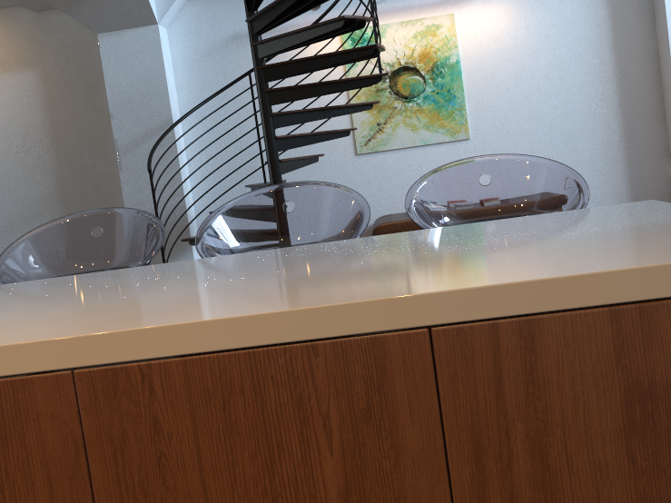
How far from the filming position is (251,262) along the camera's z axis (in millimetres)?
1890

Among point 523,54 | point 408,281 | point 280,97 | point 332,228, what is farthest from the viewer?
point 523,54

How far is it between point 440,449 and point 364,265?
1.49 feet

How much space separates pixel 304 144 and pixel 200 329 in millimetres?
5484

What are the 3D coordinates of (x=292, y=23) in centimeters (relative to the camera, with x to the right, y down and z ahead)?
(-41, -221, 769)

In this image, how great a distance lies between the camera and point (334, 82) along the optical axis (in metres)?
6.30

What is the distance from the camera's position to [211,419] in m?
1.26

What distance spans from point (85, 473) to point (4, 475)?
133mm

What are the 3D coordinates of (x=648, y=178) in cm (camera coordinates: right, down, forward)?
(297, -70, 768)

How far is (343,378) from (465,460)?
8.8 inches

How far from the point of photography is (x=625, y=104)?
24.9ft

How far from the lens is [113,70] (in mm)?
7570

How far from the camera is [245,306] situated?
51.5 inches

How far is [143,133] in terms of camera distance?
7630 mm

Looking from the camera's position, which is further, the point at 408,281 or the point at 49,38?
the point at 49,38

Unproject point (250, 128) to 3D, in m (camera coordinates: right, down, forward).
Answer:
(-0.84, -1.21, 7.86)

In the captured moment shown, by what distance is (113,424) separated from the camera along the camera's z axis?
4.17ft

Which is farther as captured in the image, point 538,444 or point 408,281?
point 408,281

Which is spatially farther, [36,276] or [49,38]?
[49,38]

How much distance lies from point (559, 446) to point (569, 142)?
6.85 meters

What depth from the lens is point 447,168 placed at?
257 cm

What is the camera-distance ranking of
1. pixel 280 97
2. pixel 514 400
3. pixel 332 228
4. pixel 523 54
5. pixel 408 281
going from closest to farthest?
1. pixel 514 400
2. pixel 408 281
3. pixel 332 228
4. pixel 280 97
5. pixel 523 54

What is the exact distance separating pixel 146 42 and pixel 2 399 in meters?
6.74
